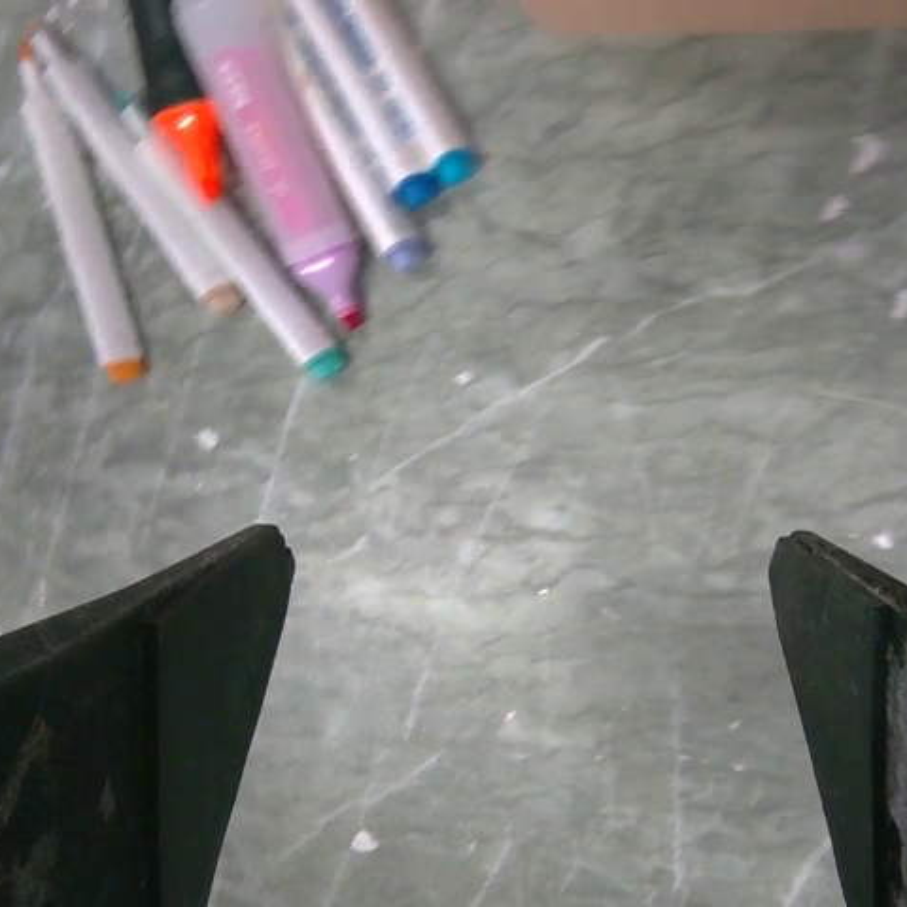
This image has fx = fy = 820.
Determine how far the end effector tips are from the white pen at 70,193. (in inches) Tell me briefly.
Answer:
Distance is 8.7 inches.
Determine how far the end effector tips are from the orange-ended pen at 176,102. (in inches) Tell me briefly.
Answer:
Distance is 7.4 inches.
